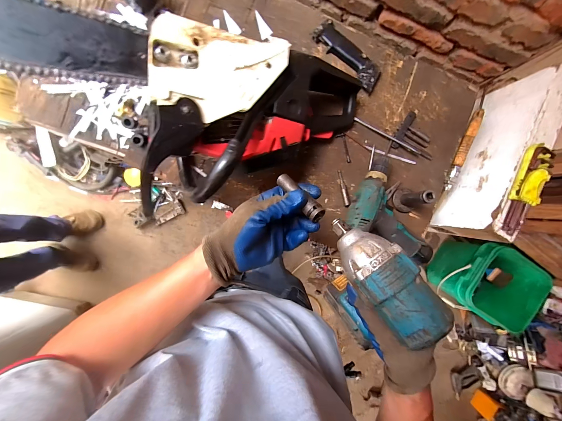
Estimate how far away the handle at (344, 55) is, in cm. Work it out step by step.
Opposite edges: (318, 27), (376, 84)
Real size: about 17.9 cm
Apparent size = sqrt((376 - 318)^2 + (84 - 27)^2) = 81 px
Focal length: about 250 px
Depth = focal length * real size / apparent size = 250 * 17.9 / 81 = 55.2 cm
